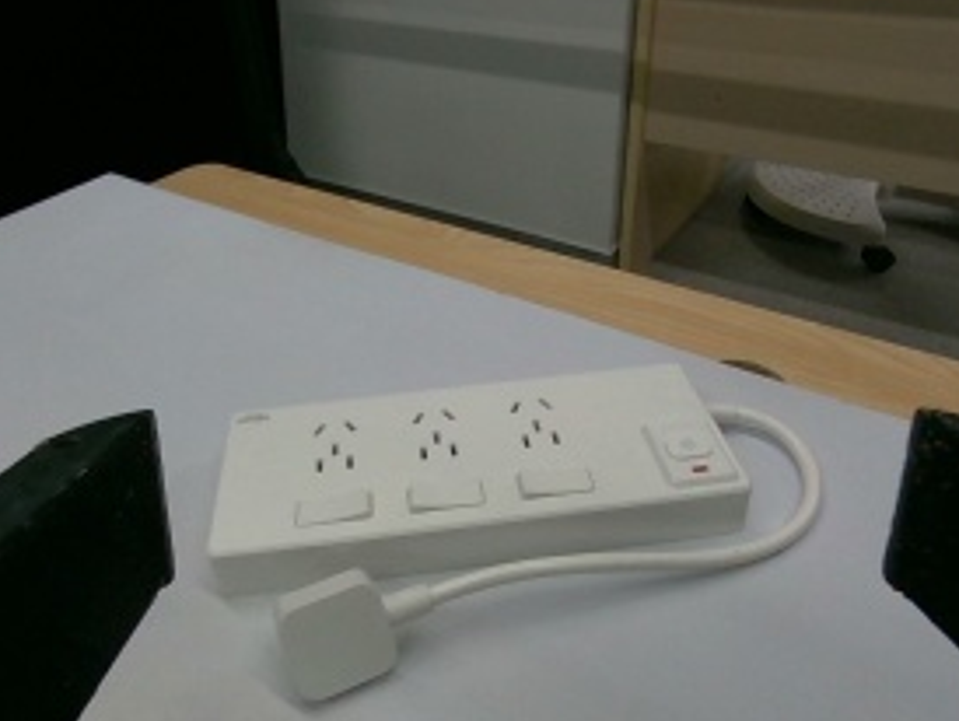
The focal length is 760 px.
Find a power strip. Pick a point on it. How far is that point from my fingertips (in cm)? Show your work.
Where the fingertips would meet: pixel (517, 428), depth ≈ 11.2 cm
Power strip: pixel (505, 470), depth ≈ 31.1 cm
Forward = object depth - fingertip depth = 31.1 - 11.2 = 19.9 cm
Right of the fingertips ≈ 1.1 cm
Down from the fingertips ≈ 2.9 cm
Straight-line distance = √(forward² + right² + down²) = √(19.9² + 1.1² + 2.9²) = 20.1 cm
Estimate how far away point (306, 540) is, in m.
0.287
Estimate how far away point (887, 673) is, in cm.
25.8
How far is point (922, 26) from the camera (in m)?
1.166
